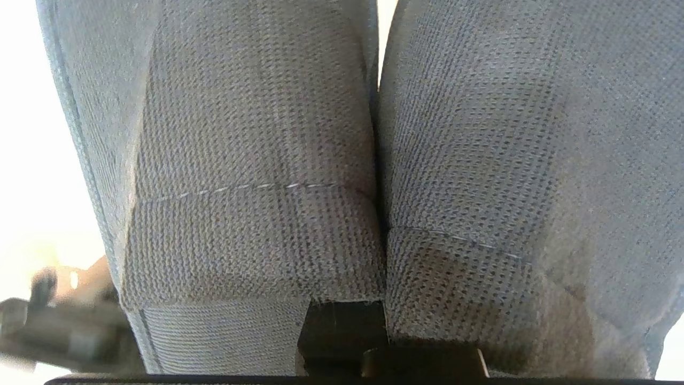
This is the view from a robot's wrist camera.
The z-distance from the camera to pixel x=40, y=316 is 36.0 centimetres.
